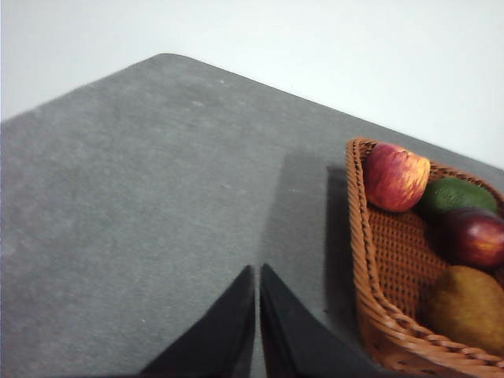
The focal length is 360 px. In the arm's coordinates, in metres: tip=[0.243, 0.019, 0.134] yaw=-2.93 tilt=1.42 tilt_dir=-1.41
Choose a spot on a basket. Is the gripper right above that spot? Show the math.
Basket: pixel (370, 299)
Going straight down, the gripper lands: below the image
Offset right in the image ≈ 0.084 m
Offset up in the image ≈ 0.060 m
Image right, in the arm's axes = (cos(yaw), sin(yaw)) = (cos(-2.93), sin(-2.93)) = (-0.978, -0.210)
Image up, in the arm's axes = (-sin(yaw), cos(yaw)) = (0.210, -0.978)
Move = offset right × image right + offset up × image up = 0.084 × (-0.978, -0.210) + 0.060 × (0.210, -0.978) = (-0.070, -0.076) m
New position = tip + move = (0.243, 0.019) + (-0.070, -0.076) = (0.173, -0.057) m
Distance to move = √((-0.070)² + (-0.076)²) = 0.103 m
Lined up (within 0.02 m)? 0.103 ≥ 0.02, so no
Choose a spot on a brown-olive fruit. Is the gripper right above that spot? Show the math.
Brown-olive fruit: pixel (465, 308)
Going straight down, the gripper lands: below the image
Offset right in the image ≈ 0.169 m
Offset up in the image ≈ 0.084 m
Image right, in the arm's axes = (cos(yaw), sin(yaw)) = (cos(-2.93), sin(-2.93)) = (-0.978, -0.210)
Image up, in the arm's axes = (-sin(yaw), cos(yaw)) = (0.210, -0.978)
Move = offset right × image right + offset up × image up = 0.169 × (-0.978, -0.210) + 0.084 × (0.210, -0.978) = (-0.148, -0.118) m
New position = tip + move = (0.243, 0.019) + (-0.148, -0.118) = (0.095, -0.099) m
Distance to move = √((-0.148)² + (-0.118)²) = 0.189 m
Lined up (within 0.02 m)? 0.189 ≥ 0.02, so no
